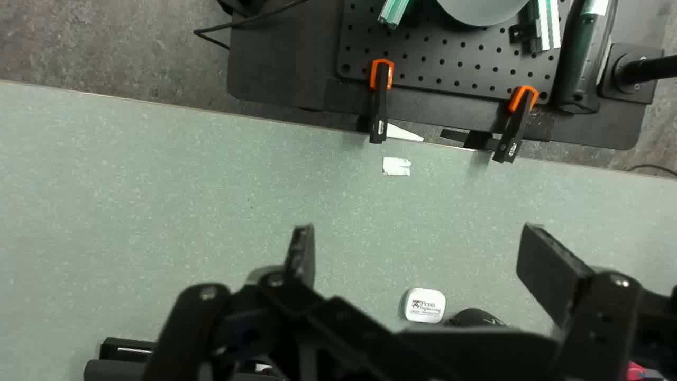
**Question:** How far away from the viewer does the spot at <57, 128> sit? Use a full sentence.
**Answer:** The spot at <57, 128> lies at roughly 51.9 cm from the camera.

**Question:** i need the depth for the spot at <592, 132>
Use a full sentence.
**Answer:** The spot at <592, 132> is at a depth of 57.9 cm.

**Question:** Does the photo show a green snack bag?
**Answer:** Nope

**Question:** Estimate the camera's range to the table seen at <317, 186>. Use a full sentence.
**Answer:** Along the camera's viewing axis, the table seen at <317, 186> is 56.4 cm out.

